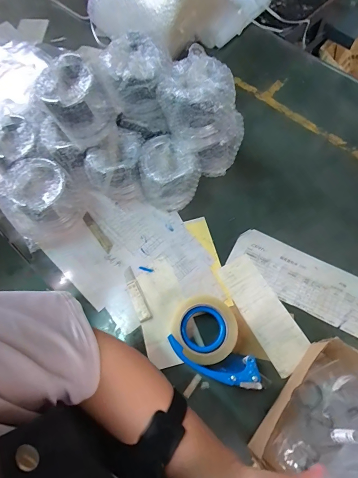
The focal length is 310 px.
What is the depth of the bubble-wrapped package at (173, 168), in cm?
60.7
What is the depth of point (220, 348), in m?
0.475
